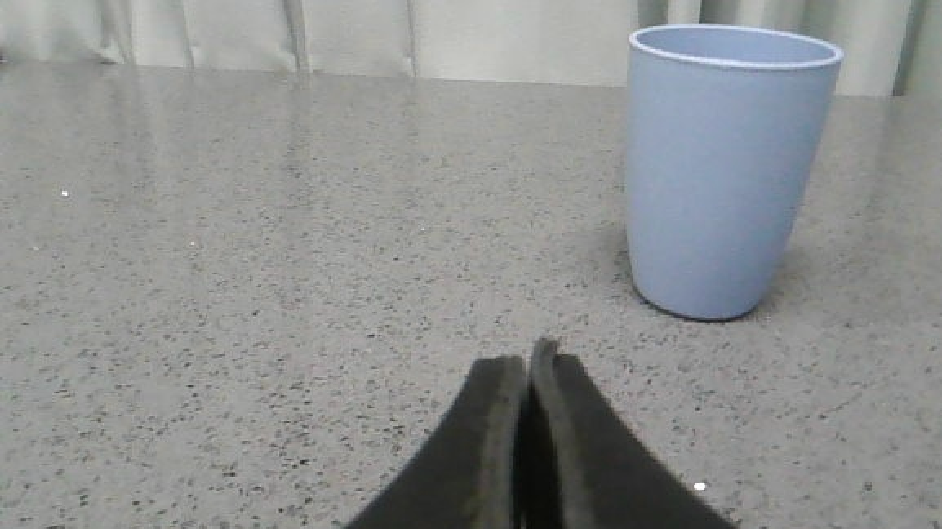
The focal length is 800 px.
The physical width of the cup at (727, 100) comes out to 6.6 centimeters.
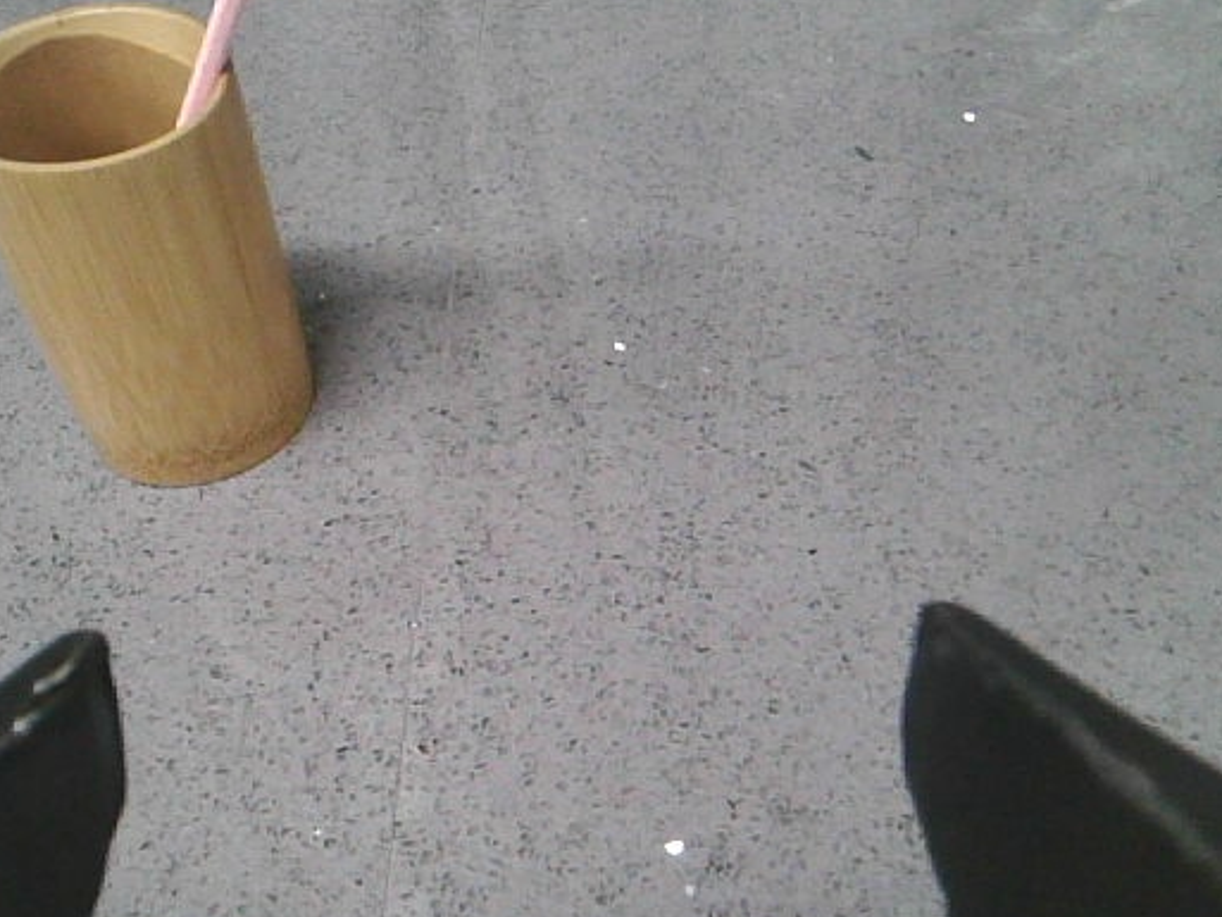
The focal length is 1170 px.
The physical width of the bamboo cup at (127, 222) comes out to 7.5 centimeters.
